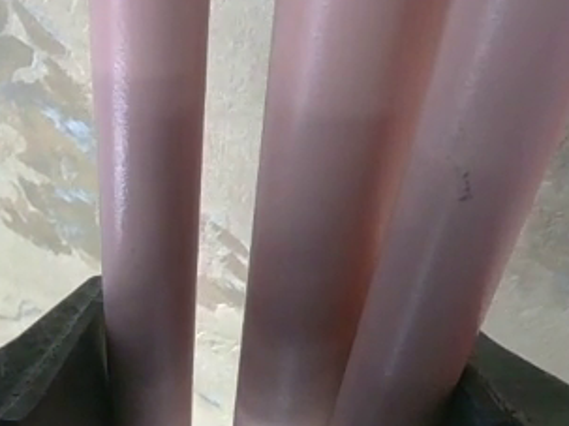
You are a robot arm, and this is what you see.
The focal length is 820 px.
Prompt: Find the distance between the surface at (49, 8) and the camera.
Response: approx. 8.6 inches

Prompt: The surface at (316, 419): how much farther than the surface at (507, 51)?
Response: approx. 1.9 inches

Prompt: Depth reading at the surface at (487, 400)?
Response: approx. 3.5 inches

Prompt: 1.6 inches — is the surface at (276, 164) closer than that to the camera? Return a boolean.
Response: false

